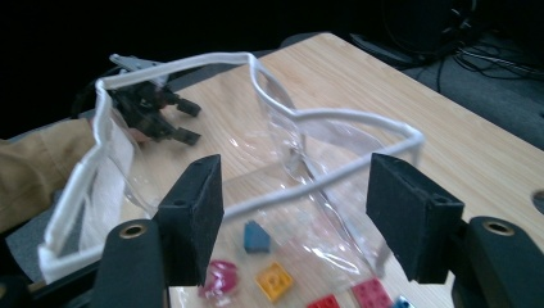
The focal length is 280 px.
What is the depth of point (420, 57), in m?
1.62
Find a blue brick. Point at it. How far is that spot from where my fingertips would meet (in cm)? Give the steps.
Where the fingertips would meet: at (293, 170), depth ≈ 11.2 cm
Blue brick: at (257, 236), depth ≈ 32.1 cm
Forward = object depth - fingertip depth = 32.1 - 11.2 = 20.9 cm
Right of the fingertips ≈ -2.5 cm
Down from the fingertips ≈ 8.9 cm
Straight-line distance = √(forward² + right² + down²) = √(20.9² + (-2.5)² + 8.9²) = 22.9 cm
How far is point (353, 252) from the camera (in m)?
0.34
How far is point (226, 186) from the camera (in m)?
0.41
